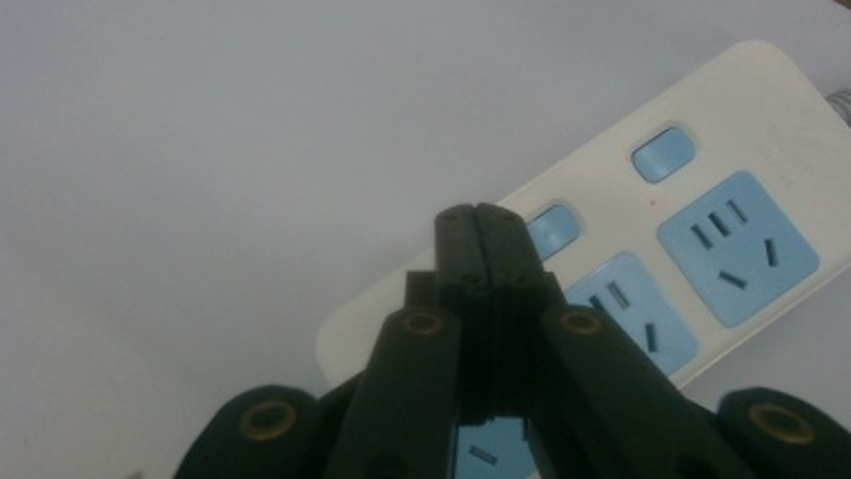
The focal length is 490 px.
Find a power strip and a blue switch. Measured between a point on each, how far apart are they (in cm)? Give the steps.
Power strip: at (725, 199), depth ~ 13.9 cm
Blue switch: at (667, 152), depth ~ 14.2 cm
Offset in the image plane ~ 2.1 cm
Depth offset = 14.2 - 13.9 = 0.3 cm
Straight-line distance = sqrt(offset in the image plane**2 + depth offset**2) = sqrt(2.1**2 + 0.3**2) = 2.1 cm
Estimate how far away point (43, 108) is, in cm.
18.2
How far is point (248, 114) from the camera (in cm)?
18.0
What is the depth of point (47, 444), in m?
0.16
